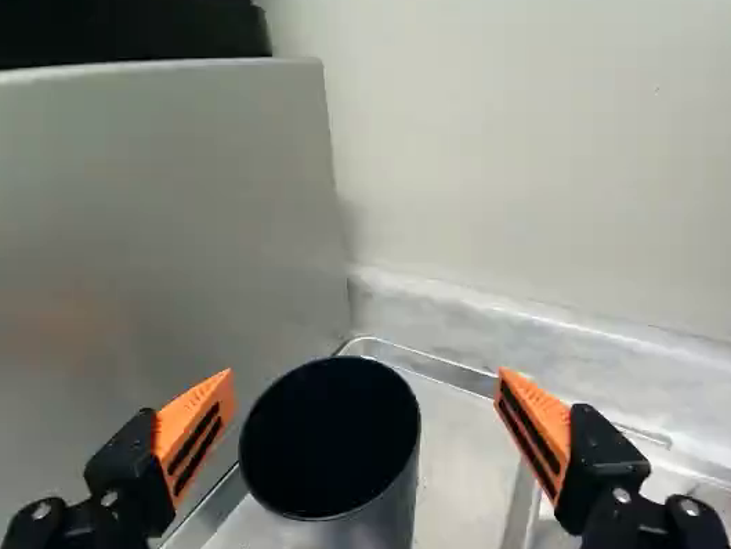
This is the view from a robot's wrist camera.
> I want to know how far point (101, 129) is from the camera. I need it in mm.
161 mm
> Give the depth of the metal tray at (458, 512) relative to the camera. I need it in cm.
25.9 cm
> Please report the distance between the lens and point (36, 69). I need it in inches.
5.5 in
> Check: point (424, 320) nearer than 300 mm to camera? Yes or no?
no
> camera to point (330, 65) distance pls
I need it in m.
0.355 m
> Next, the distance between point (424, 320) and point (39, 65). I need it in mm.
368 mm
